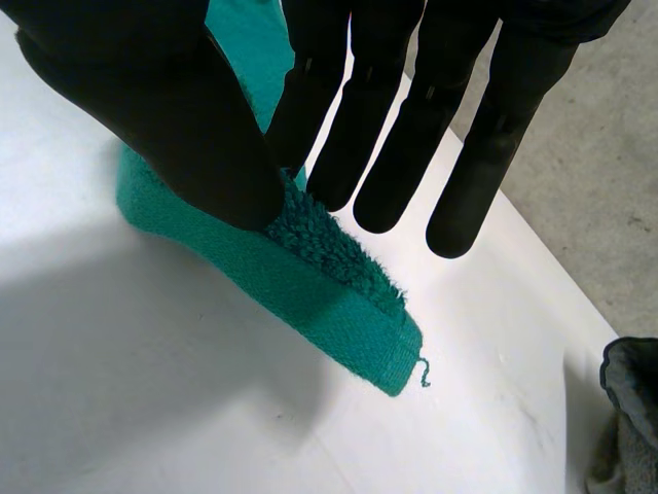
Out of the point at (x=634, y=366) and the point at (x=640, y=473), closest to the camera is the point at (x=640, y=473).
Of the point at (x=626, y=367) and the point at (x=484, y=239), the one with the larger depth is the point at (x=484, y=239).
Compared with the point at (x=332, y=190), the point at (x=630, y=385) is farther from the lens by 15.0 centimetres.
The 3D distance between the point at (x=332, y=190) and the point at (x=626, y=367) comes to 31.0 centimetres.
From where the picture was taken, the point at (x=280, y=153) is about 14.6 centimetres away.
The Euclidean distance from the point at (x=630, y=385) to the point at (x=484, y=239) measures 18.6 centimetres.
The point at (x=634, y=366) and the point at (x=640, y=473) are 9.6 centimetres apart.
